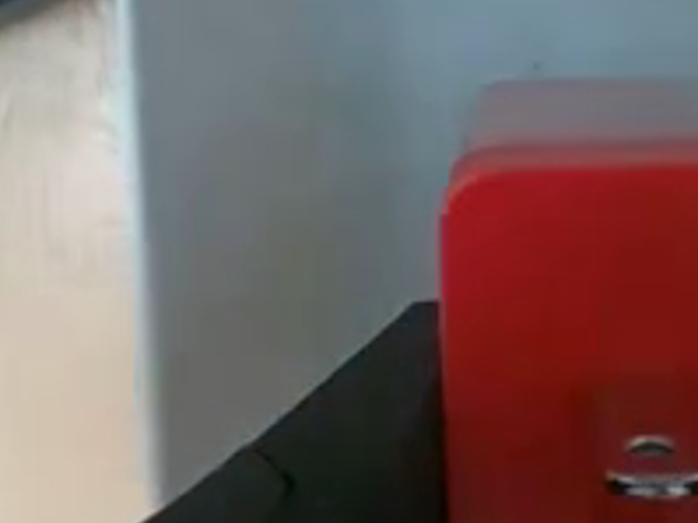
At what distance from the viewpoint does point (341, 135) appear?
158mm

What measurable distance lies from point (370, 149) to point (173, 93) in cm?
5.0

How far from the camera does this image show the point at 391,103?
0.156 m

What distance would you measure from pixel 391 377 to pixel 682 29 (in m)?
0.085

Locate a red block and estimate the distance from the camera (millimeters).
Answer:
(633, 405), 86 millimeters

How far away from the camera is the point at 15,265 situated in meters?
0.169

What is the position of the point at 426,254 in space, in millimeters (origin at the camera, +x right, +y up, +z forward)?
(11, 1, 158)

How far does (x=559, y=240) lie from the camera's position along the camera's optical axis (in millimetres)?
84

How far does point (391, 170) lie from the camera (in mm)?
158

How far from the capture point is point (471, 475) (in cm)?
8.9

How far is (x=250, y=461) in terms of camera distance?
76 millimetres

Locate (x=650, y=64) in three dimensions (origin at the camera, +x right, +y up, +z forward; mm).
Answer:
(41, 27, 151)

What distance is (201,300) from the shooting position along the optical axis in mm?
120

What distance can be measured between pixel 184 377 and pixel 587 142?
0.153ft
